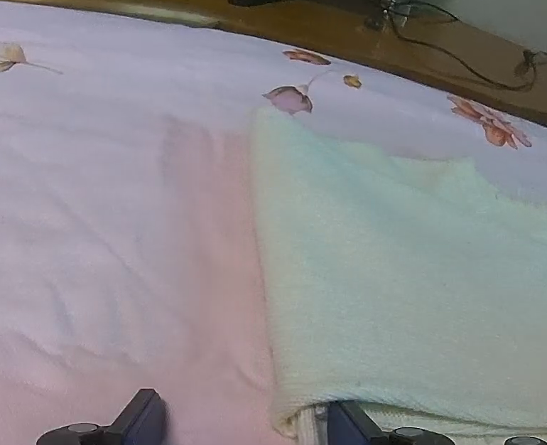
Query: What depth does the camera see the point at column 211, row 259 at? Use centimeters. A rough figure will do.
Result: roughly 20 centimetres
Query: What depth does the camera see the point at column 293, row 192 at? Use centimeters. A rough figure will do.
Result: roughly 22 centimetres
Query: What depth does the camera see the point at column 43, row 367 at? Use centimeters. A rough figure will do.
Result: roughly 14 centimetres
